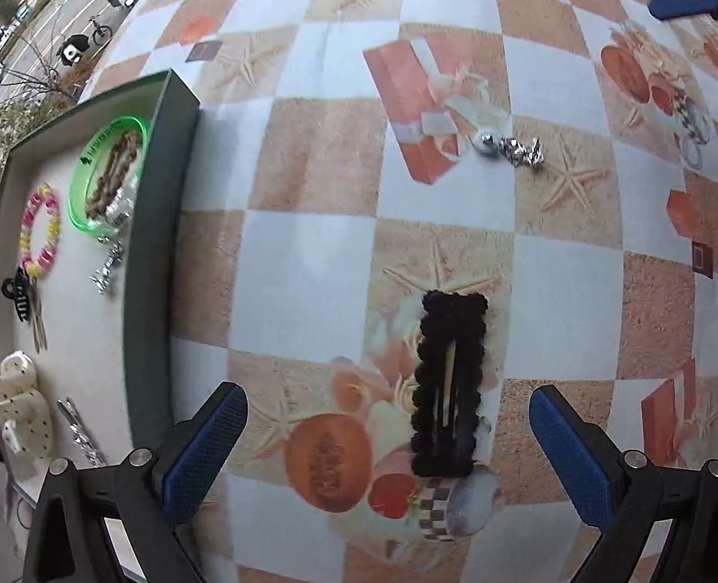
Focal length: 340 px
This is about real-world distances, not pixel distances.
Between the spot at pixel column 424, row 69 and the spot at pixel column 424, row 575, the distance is 27.5 cm.
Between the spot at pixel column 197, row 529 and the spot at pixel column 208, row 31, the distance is 32.7 cm.
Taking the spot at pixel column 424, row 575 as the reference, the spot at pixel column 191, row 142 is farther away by 3.0 cm.
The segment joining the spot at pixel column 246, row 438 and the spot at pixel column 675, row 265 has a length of 25.1 cm.
